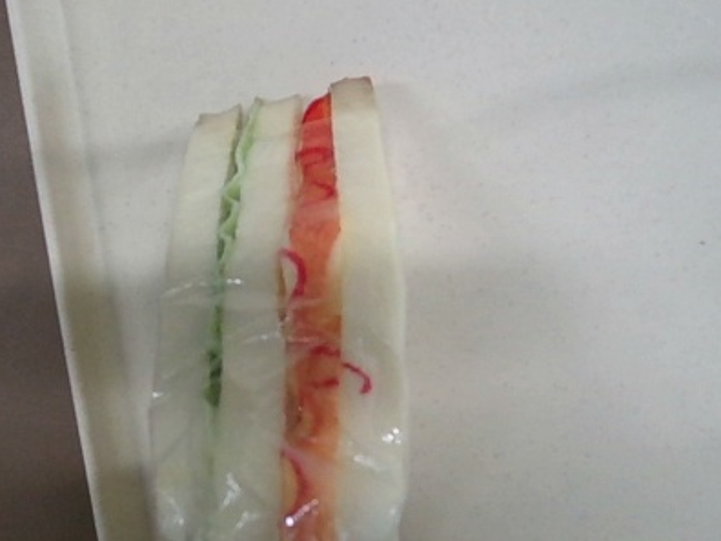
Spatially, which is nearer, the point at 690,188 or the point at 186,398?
the point at 186,398

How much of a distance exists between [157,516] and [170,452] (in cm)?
1.2

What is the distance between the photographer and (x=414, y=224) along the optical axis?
0.195 meters

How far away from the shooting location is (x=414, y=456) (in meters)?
0.203

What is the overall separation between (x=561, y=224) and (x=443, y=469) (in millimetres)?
77

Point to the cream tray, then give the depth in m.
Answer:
(625, 208), 0.192 m

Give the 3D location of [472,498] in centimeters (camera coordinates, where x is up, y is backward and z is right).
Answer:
(-6.6, -20.4, 3.2)

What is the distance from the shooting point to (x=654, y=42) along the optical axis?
186 mm

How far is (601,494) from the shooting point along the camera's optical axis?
20.1 centimetres

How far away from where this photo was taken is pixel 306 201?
0.475 feet

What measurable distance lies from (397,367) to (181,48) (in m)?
0.114

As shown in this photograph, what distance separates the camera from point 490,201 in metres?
0.194

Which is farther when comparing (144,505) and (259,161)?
(144,505)

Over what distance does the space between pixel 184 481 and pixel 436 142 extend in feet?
0.369

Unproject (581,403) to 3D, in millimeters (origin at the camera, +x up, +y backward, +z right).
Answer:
(-37, -199, 62)

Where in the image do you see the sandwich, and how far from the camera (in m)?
[279, 356], 0.129 m

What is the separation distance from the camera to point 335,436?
12.3 cm

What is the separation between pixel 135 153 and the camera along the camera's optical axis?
0.648 ft

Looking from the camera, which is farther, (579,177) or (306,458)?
(579,177)
